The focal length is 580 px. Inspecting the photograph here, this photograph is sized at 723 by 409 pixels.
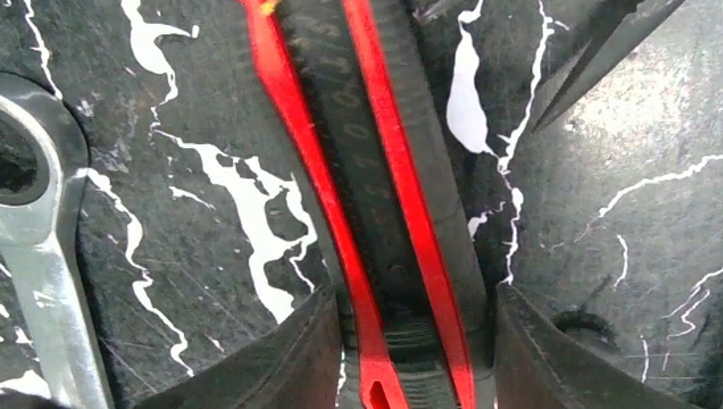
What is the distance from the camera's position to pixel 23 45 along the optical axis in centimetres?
13.4

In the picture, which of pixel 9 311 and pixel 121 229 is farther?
pixel 9 311

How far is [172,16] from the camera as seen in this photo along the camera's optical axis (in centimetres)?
12.5

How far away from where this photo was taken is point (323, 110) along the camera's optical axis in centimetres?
11.5

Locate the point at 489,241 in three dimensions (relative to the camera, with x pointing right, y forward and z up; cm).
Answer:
(3.2, 14.0, -0.9)

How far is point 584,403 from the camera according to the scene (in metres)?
0.07

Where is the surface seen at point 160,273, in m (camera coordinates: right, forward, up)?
(-0.054, 0.162, -0.019)

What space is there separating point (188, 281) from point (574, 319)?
0.344ft

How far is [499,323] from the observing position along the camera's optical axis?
0.12 m

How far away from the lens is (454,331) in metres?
0.13

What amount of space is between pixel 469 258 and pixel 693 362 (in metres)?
0.08

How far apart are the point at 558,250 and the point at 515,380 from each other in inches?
1.97

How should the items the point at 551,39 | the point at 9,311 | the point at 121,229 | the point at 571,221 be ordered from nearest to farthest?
1. the point at 551,39
2. the point at 571,221
3. the point at 121,229
4. the point at 9,311

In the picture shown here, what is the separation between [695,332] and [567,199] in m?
0.06

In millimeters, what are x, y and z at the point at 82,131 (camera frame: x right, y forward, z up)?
(-65, 143, 17)

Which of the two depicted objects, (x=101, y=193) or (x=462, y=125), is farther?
(x=101, y=193)

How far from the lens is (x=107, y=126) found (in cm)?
14.1

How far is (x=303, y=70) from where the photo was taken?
11.2cm

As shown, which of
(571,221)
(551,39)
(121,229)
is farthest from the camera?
(121,229)

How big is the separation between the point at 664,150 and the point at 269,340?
92mm

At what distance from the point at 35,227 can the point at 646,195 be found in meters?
0.15

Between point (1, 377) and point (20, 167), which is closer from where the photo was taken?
point (20, 167)

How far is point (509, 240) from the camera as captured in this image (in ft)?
0.46
